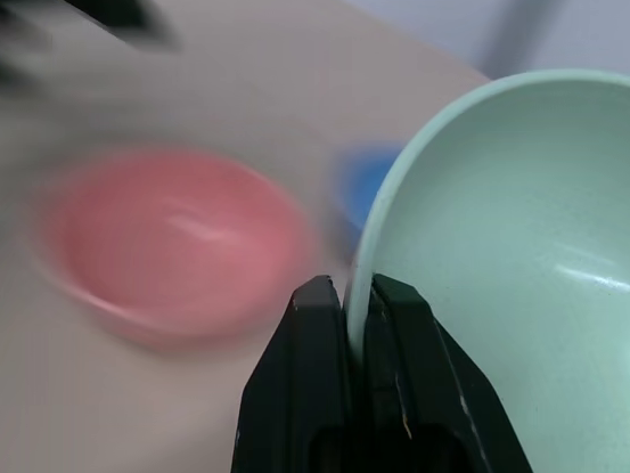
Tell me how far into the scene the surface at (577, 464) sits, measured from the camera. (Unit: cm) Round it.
12 centimeters.
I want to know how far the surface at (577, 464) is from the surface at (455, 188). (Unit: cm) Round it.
8 centimeters.
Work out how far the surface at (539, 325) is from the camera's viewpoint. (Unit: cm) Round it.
13 centimeters.
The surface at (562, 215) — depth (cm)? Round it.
13 centimeters.
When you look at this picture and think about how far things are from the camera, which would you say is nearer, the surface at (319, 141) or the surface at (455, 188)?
The surface at (455, 188).
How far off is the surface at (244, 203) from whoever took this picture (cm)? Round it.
30 centimeters.
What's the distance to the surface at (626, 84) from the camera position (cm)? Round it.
11 centimeters.
